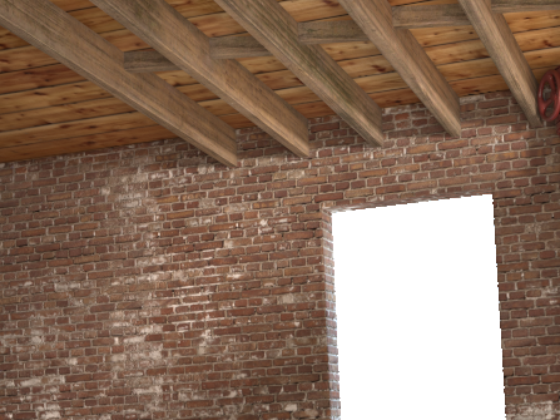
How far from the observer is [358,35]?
22.1 ft

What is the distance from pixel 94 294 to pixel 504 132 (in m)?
3.44

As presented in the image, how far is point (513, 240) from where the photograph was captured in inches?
301

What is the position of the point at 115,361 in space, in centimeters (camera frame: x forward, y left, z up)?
(873, 127, -118)

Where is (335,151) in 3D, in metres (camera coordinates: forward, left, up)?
(8.31, -0.41, 0.43)

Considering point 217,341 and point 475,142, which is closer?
point 475,142

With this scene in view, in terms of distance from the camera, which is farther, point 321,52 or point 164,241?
point 164,241

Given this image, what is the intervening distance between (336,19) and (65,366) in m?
3.78

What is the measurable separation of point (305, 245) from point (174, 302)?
3.73 feet

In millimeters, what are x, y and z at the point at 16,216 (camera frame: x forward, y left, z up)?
(9319, 2109, -71)

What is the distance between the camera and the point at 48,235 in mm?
9182

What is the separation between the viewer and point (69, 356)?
8900mm

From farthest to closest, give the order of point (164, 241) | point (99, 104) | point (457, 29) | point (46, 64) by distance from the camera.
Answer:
point (164, 241) → point (99, 104) → point (46, 64) → point (457, 29)

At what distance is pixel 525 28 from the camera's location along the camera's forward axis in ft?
22.5

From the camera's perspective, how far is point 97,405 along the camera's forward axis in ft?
28.6

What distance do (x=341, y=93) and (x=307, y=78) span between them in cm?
55

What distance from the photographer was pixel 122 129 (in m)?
8.67

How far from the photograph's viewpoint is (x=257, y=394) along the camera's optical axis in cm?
821

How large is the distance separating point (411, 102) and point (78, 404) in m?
3.49

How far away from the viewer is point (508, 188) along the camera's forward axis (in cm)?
775

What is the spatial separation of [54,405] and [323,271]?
2459mm

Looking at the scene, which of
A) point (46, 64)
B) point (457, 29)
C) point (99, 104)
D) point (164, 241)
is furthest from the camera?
point (164, 241)

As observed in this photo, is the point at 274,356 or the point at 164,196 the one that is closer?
the point at 274,356
